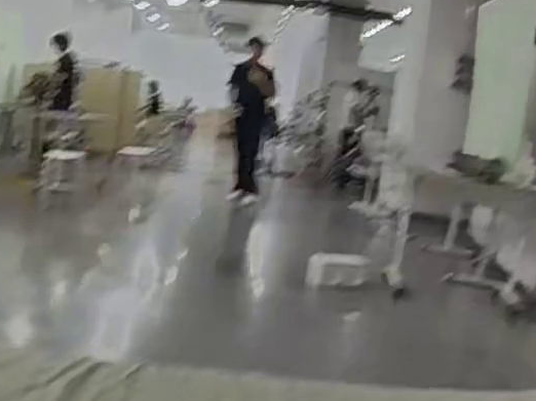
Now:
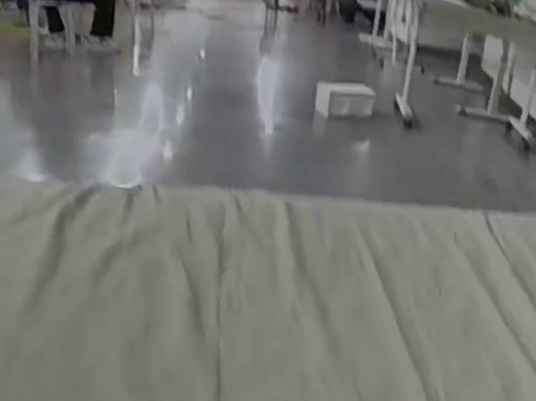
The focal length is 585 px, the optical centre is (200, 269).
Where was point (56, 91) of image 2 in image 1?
[53, 245]
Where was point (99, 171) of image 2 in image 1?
[90, 331]
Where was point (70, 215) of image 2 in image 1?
[73, 392]
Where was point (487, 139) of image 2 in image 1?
[474, 305]
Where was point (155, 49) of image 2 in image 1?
[151, 210]
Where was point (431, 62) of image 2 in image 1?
[421, 228]
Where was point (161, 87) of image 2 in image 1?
[155, 247]
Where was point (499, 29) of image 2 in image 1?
[488, 197]
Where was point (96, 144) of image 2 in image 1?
[88, 301]
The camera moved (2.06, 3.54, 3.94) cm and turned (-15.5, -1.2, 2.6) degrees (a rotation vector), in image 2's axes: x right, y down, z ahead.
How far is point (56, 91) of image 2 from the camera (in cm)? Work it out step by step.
Same point in image 1: (53, 245)
Lens distortion: too large to triangulate
Estimated depth ≈ 340.7 cm
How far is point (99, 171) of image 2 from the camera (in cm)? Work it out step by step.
Same point in image 1: (90, 331)
Lens distortion: small
Without the rotation = (90, 331) rotated by (15.5, 1.2, -2.6) degrees = (101, 176)
Disparity in y = 176 − 171 = 5 px, too small to triangulate
Estimated depth ≈ 236.6 cm
